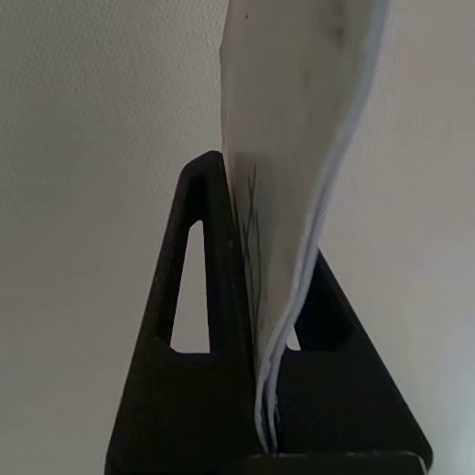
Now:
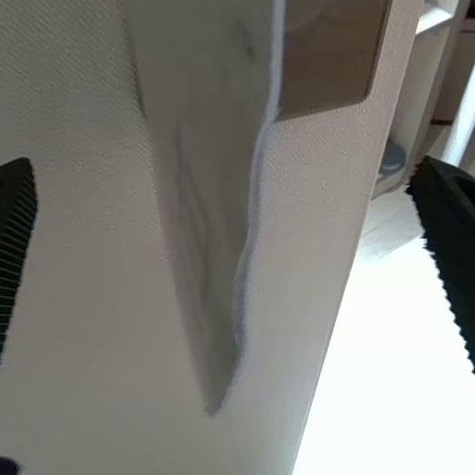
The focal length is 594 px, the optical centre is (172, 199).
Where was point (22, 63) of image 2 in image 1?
out of view
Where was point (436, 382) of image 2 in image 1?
out of view
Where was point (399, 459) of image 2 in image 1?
out of view
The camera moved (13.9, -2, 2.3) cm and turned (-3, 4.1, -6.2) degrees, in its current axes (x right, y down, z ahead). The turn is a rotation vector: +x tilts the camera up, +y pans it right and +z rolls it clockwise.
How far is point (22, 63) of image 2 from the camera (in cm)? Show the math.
Same point in image 1: out of view, so can't triangulate
Depth ≈ 17.0 cm
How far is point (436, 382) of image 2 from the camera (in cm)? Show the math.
Same point in image 1: out of view, so can't triangulate
Depth ≈ 102.8 cm
